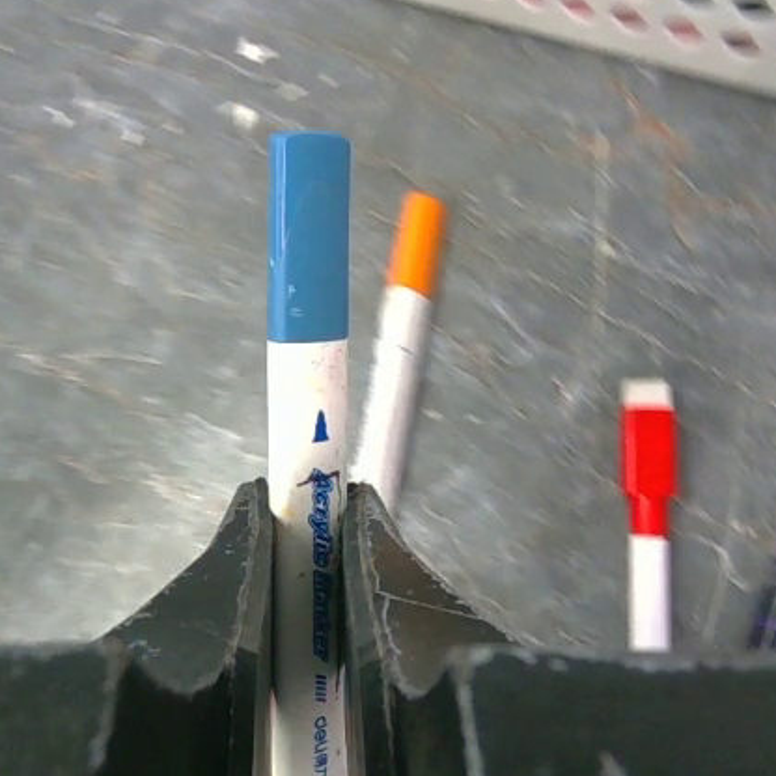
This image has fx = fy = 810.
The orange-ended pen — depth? 23.3 cm
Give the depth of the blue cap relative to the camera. 11.7 cm
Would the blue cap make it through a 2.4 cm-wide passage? yes
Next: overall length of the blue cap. 3.0 cm
